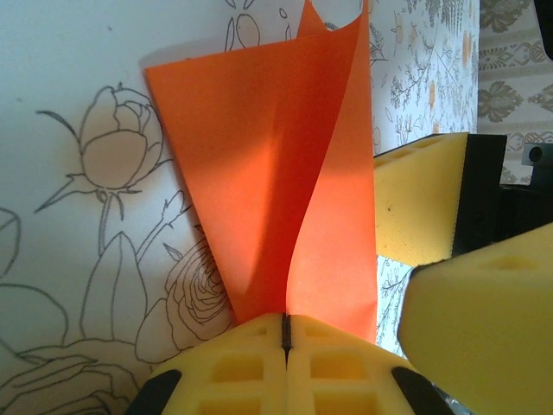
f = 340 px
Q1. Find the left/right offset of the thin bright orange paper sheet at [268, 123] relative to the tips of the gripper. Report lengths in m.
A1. left 0.005 meters

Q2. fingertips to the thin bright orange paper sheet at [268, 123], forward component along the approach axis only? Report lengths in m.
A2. 0.019 meters

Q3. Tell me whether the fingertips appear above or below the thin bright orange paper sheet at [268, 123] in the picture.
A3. below

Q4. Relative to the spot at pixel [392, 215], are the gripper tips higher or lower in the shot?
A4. lower

